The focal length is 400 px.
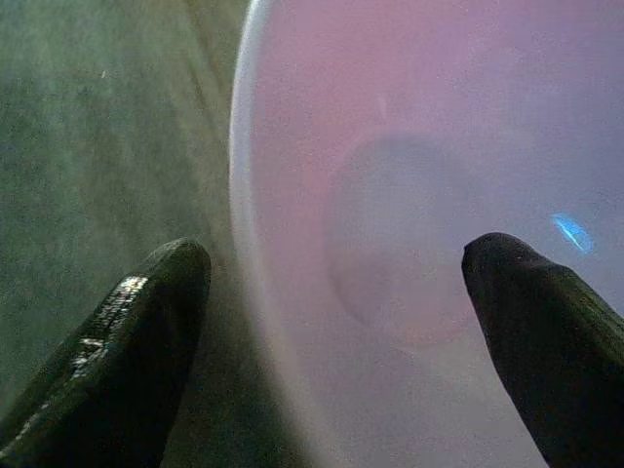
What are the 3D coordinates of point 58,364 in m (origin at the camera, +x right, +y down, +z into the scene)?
(-0.039, 0.021, 0.061)

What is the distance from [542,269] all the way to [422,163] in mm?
77

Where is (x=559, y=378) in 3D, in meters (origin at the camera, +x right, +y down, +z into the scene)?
(0.043, 0.026, 0.068)

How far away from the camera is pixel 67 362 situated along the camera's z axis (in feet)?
0.197

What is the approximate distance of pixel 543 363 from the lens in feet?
0.234

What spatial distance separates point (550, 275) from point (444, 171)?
7.8cm

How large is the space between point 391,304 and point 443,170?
0.180 feet

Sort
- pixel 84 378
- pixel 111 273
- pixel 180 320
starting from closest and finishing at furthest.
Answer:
pixel 84 378 → pixel 180 320 → pixel 111 273

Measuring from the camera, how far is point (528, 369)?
0.246 feet

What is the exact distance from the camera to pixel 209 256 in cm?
10.0

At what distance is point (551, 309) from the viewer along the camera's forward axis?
70 millimetres

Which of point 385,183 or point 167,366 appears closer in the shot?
point 167,366

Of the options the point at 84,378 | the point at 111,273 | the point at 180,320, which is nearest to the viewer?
the point at 84,378

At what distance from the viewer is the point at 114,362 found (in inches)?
2.37

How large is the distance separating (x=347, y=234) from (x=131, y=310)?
0.079m

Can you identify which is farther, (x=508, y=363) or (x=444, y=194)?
(x=444, y=194)

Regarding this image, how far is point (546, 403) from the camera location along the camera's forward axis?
0.071 meters

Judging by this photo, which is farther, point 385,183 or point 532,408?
point 385,183

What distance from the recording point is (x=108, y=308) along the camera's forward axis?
0.068 metres

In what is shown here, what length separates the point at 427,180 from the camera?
0.143 meters

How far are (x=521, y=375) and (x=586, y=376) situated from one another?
0.054 feet

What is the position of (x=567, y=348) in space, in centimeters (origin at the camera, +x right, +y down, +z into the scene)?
(4.4, 2.0, 6.6)
